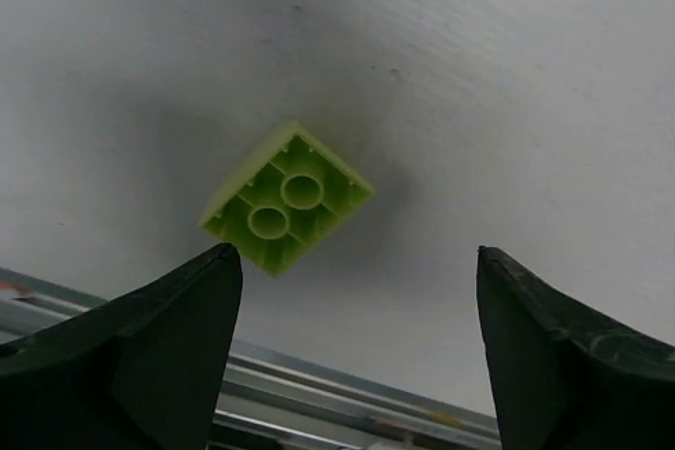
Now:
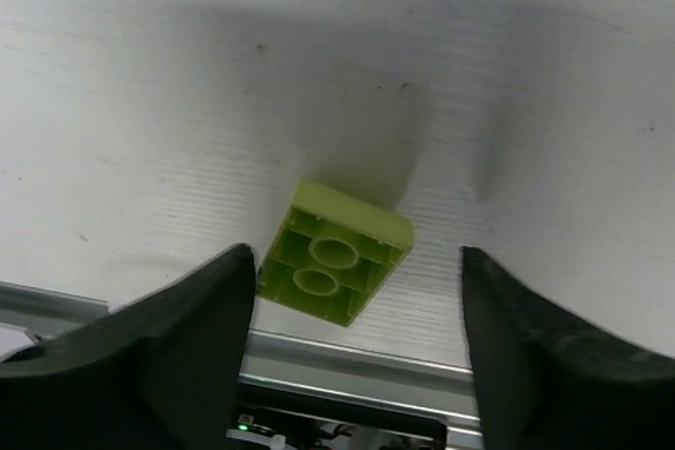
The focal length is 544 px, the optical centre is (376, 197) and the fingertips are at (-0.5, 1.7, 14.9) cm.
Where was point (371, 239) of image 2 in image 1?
[344, 179]
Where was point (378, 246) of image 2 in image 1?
[344, 187]
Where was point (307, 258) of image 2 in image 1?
[269, 196]
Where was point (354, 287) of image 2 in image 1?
[293, 234]
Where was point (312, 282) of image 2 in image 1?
[261, 223]
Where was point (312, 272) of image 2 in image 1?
[270, 211]
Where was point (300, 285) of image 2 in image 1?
[251, 225]
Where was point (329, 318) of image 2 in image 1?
[263, 265]
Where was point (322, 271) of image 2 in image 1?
[280, 210]
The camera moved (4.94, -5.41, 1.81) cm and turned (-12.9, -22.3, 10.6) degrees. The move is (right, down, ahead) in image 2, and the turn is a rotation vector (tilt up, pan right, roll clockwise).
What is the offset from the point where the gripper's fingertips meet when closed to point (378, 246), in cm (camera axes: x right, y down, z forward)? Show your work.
In image 1: (344, 187)
Lens distortion: small
Without the rotation = (344, 187) rotated by (12.9, 22.3, -10.6) degrees = (551, 43)
Parallax in y = 43 - 246 = -203 px
Pixels from centre = 43 - 197 = -154 px
Depth = (focal length × move down - pixels from centre × move ahead) / parallax = (544 × (-5.41) - (-154) × 1.81) / (-203) = (-2943.04 - (-278.74)) / (-203) = -2664.3 / (-203) = 13.1 cm
Right of the camera = (x - centre x) × depth / focal length = (378 - 376) × 13.1 / 544 = 0.0 cm
Down from the camera = (y - centre y) × depth / focal length = (246 - 197) × 13.1 / 544 = 1.2 cm
Offset = (right, down, depth) - fingertips = (0.0, 1.2, 13.1) - (-0.5, 1.7, 14.9) = (0.5, -0.5, -1.8) cm
Would closing now pinch that exact spot? maybe
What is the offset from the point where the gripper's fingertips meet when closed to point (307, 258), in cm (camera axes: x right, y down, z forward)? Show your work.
In image 1: (269, 196)
Lens distortion: small
Without the rotation = (269, 196) rotated by (12.9, 22.3, -10.6) degrees = (473, 71)
Parallax in y = 71 - 258 = -187 px
Pixels from centre = 71 - 197 = -126 px
Depth = (focal length × move down - pixels from centre × move ahead) / parallax = (544 × (-5.41) - (-126) × 1.81) / (-187) = (-2943.04 - (-228.06)) / (-187) = -2714.98 / (-187) = 14.5 cm
Right of the camera = (x - centre x) × depth / focal length = (307 - 376) × 14.5 / 544 = -1.8 cm
Down from the camera = (y - centre y) × depth / focal length = (258 - 197) × 14.5 / 544 = 1.6 cm
Offset = (right, down, depth) - fingertips = (-1.8, 1.6, 14.5) - (-0.5, 1.7, 14.9) = (-1.3, -0.1, -0.4) cm
Would closing now pinch that exact spot? yes
